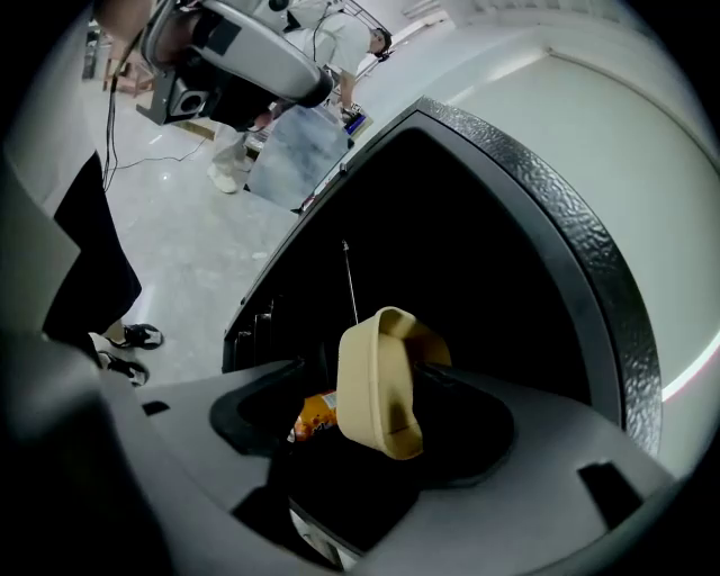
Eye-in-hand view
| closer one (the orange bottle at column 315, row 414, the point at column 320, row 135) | The orange bottle at column 315, row 414 |
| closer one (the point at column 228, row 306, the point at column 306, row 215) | The point at column 306, row 215 |
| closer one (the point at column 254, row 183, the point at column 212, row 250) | The point at column 212, row 250 |
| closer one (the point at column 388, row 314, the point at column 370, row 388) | The point at column 370, row 388 |
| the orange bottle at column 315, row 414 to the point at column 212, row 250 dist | 1.07 meters |
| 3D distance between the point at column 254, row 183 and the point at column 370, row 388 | 1.58 meters |
